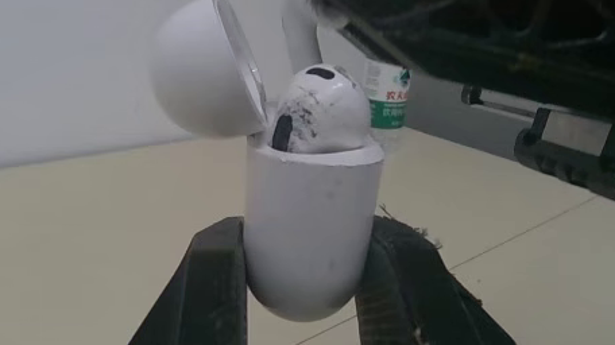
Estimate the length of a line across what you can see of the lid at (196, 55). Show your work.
Physical size ≈ 1.8 cm
Endpoints: (181, 8), (224, 136)
Size in pixels = √((224 - 181)² + (136 - 8)²) = 135 px
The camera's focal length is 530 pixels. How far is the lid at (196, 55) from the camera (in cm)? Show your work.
Depth = focal length × physical size / size in pixels = 530 × 1.8 / 135 = 7.1 cm
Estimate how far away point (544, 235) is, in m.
0.51
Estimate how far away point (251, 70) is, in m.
0.07
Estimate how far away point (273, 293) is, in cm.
8.3
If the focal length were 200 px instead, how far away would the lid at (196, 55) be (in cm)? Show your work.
Depth = focal length × physical size / size in pixels = 200 × 1.8 / 135 = 2.7 cm
